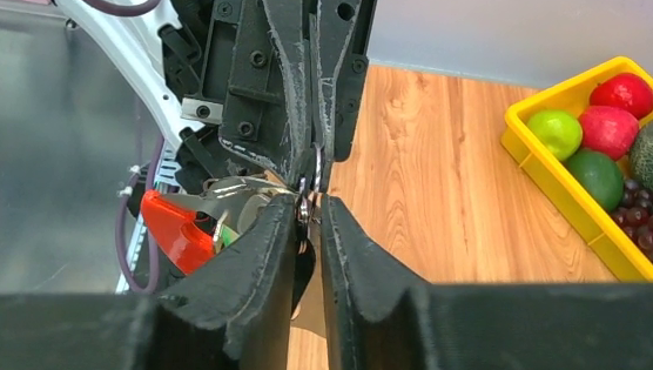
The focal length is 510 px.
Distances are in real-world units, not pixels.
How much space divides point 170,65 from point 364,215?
327 mm

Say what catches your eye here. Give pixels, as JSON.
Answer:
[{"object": "red tag", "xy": [177, 228]}, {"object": "small dark-headed key", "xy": [303, 263]}]

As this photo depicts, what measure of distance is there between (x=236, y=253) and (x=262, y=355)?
30mm

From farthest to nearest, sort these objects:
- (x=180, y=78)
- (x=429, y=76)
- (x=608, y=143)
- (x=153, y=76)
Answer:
1. (x=429, y=76)
2. (x=608, y=143)
3. (x=153, y=76)
4. (x=180, y=78)

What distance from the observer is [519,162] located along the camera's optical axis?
0.67 metres

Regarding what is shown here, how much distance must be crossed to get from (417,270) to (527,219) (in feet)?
0.55

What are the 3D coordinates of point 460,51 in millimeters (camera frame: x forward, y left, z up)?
(772, -208, 207)

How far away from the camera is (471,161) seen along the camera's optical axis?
0.67m

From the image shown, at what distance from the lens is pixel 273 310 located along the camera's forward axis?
0.290ft

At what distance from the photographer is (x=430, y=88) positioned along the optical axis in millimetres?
726

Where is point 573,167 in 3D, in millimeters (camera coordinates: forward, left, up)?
(632, -307, 23)

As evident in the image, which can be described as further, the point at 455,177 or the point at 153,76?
the point at 455,177

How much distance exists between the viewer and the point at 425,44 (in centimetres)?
76.4

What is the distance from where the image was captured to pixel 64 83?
2.094 feet

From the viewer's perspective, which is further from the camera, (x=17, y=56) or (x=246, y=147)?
(x=17, y=56)

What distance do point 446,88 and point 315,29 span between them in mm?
583

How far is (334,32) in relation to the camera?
183 mm

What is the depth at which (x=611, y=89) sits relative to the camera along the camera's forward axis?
68.9 cm
